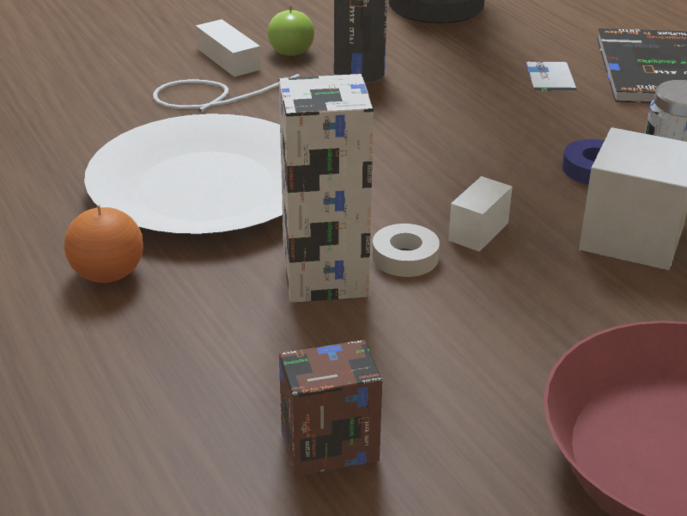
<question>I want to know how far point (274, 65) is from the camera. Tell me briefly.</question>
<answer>Estimated at 4.8 feet.</answer>
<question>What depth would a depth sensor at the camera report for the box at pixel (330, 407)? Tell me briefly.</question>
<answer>Approximately 2.7 feet.</answer>
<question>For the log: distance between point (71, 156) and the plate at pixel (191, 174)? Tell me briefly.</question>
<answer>roughly 0.5 feet</answer>
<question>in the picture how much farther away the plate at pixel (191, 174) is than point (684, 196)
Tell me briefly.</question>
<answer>About 0.6 feet.</answer>
